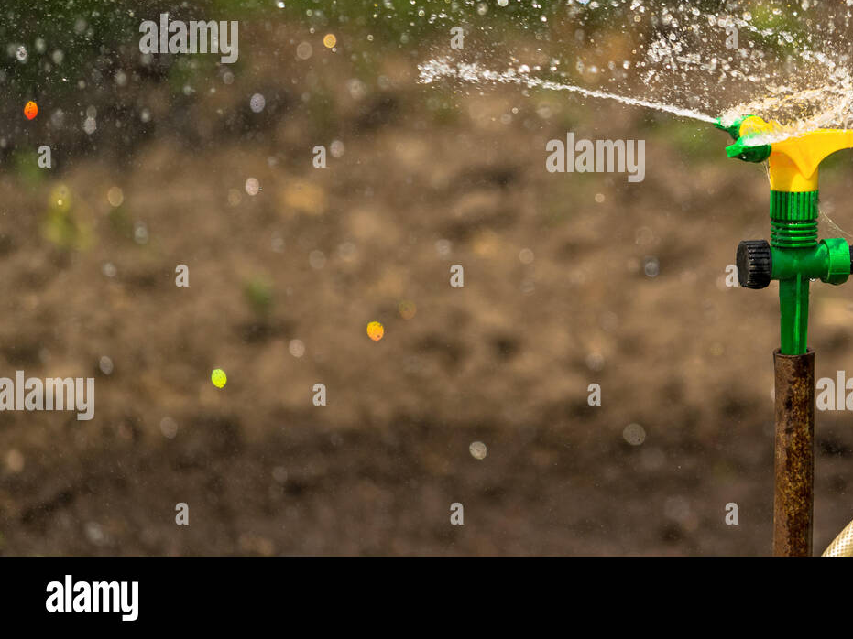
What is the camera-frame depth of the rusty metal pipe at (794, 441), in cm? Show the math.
Opposite edges: (795, 355), (792, 556)
Actual size parallel to the image plane: about 12.4 cm
Size in pixels = sqrt((795 - 792)^2 + (556 - 355)^2) = 201 px
Focal length: about 3330 px
Depth = focal length * actual size / size in pixels = 3330 * 12.4 / 201 = 205.4 cm
